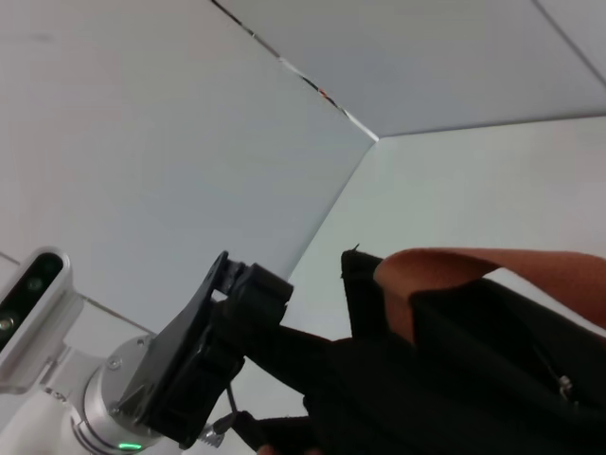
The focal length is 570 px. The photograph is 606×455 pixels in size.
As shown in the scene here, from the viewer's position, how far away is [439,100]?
25.90 inches

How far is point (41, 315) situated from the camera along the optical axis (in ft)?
0.967

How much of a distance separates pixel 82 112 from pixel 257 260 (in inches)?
11.61

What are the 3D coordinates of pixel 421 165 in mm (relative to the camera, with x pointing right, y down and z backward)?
(136, -77, -695)

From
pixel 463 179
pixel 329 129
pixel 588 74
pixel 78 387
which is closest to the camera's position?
pixel 78 387

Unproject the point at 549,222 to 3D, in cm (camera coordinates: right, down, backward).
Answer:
(19.8, -0.5, -47.7)

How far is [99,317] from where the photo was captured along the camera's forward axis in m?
0.728

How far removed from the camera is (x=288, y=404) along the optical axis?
0.634 m

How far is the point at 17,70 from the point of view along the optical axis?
660 mm

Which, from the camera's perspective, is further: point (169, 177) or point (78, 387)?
point (169, 177)

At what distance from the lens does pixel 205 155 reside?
764mm

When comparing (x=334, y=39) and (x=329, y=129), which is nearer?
(x=334, y=39)

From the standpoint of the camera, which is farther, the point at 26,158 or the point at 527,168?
the point at 26,158

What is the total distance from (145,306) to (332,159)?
13.16 inches

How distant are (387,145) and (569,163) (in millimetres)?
328

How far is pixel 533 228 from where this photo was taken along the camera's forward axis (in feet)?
1.599

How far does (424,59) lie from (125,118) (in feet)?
1.209

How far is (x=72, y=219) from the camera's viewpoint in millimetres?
703

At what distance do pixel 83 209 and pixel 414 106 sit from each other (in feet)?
1.392

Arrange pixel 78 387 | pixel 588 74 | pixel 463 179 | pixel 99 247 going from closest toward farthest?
pixel 78 387, pixel 588 74, pixel 463 179, pixel 99 247

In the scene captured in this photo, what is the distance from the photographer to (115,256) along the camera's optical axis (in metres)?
0.729

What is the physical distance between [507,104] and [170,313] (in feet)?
1.607

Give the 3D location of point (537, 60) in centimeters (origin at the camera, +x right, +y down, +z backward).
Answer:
(19.7, -14.6, -50.1)
